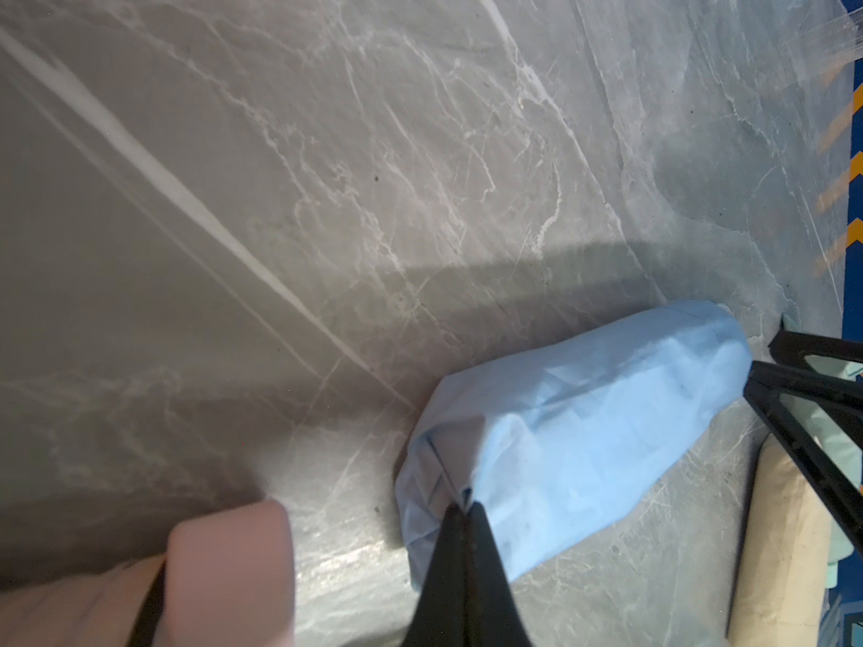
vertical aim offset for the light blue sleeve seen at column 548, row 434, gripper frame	up 1 cm
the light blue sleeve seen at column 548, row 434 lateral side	right
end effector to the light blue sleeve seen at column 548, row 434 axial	2 cm
